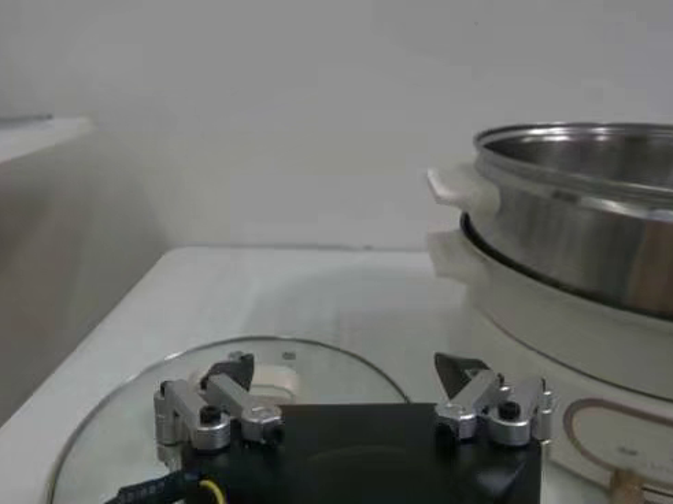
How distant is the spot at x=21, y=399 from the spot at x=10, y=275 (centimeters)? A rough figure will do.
28 cm
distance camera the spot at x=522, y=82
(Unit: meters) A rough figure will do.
0.62 m
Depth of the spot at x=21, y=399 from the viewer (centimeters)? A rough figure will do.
86 cm
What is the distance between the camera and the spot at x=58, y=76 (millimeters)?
624 mm
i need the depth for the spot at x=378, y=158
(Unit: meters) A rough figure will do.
0.66 m
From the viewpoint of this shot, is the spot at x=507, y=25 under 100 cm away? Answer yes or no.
yes
